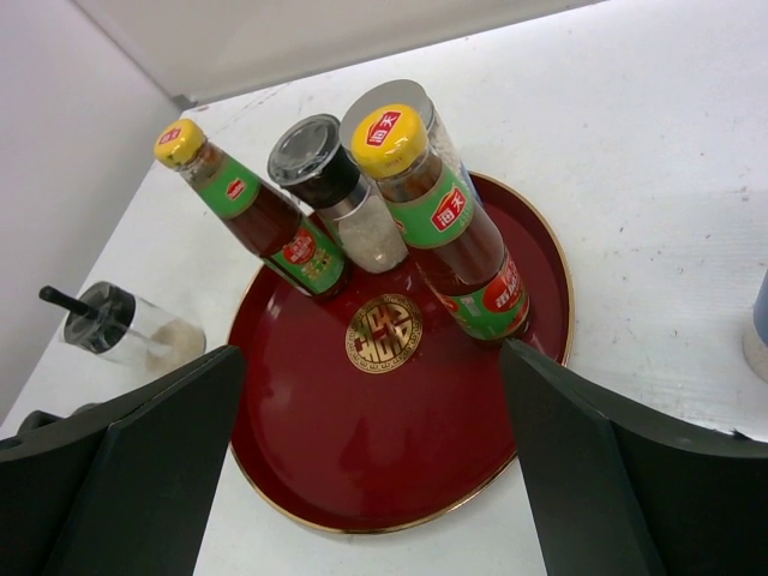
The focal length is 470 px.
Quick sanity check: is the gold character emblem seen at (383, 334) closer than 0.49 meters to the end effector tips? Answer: yes
